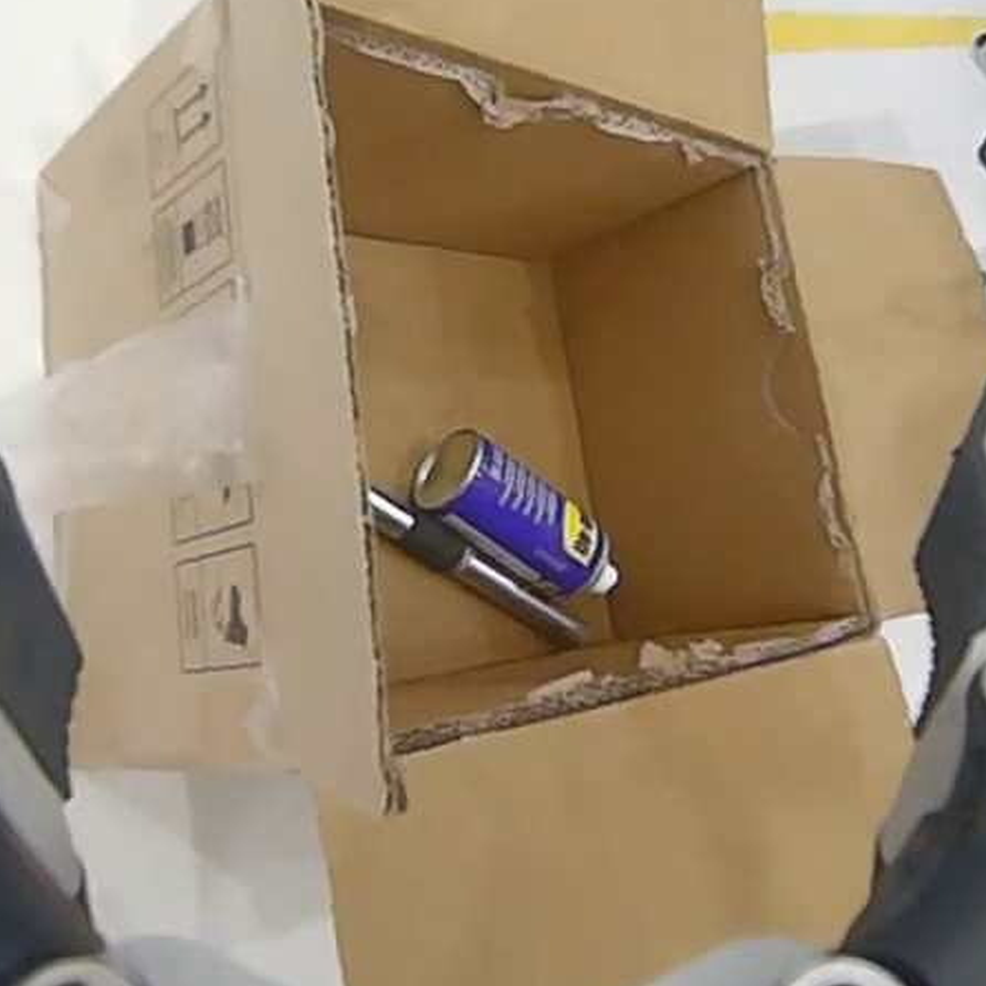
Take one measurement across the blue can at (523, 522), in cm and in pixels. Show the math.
Real size ~ 11.6 cm
Edge pixels: (426, 453), (612, 585)
Size in pixels = sqrt((612 - 426)**2 + (585 - 453)**2) = 228 px
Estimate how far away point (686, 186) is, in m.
0.52
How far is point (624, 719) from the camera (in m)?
0.36
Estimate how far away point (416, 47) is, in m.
0.37
